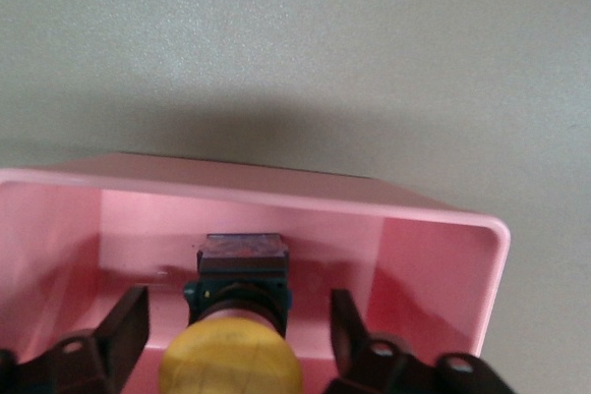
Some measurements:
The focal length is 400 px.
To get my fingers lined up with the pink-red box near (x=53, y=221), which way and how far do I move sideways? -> 6 centimeters to the left.
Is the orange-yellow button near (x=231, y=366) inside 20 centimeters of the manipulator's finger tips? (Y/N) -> Y.
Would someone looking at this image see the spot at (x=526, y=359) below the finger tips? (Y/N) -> Y.
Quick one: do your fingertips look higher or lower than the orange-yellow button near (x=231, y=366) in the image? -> Higher.
